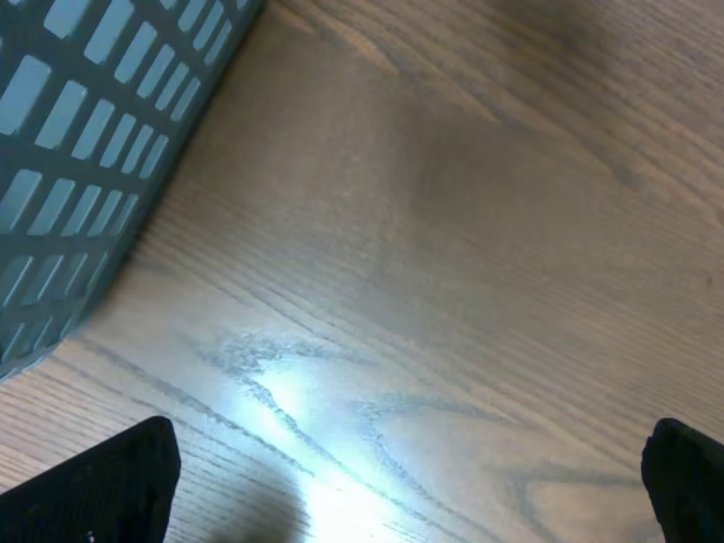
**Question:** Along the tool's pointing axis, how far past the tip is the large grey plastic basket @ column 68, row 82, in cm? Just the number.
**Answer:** 11.6

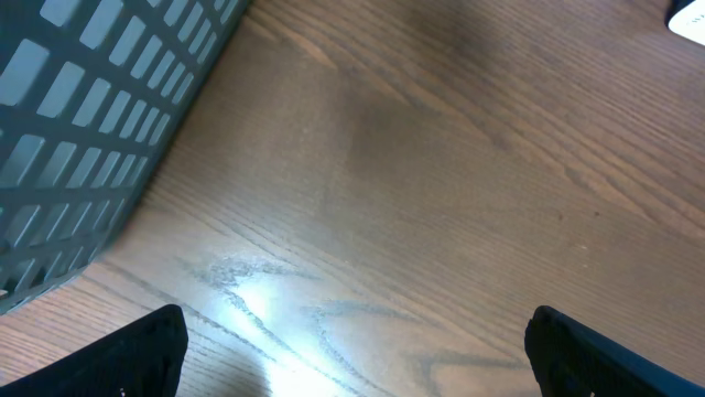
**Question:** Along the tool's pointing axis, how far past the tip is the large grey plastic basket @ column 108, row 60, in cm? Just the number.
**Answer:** 11.9

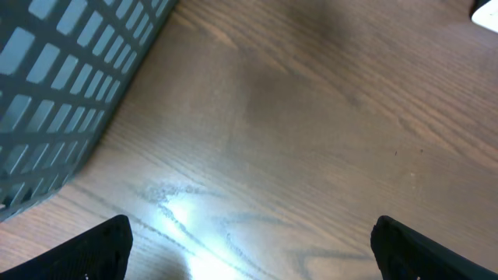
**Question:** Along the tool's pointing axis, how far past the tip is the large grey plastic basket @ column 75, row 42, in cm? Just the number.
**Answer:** 11.8

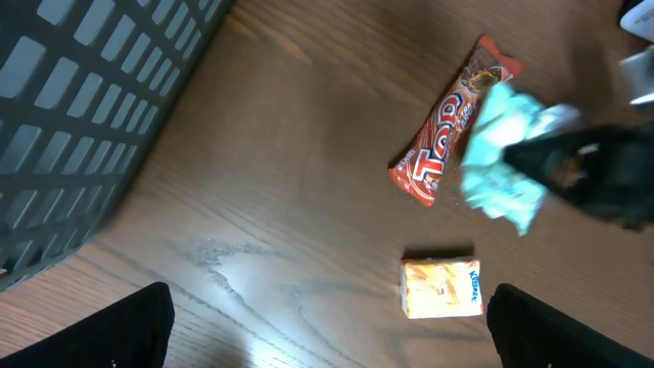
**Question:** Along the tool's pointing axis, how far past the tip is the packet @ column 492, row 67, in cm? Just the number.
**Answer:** 27.0

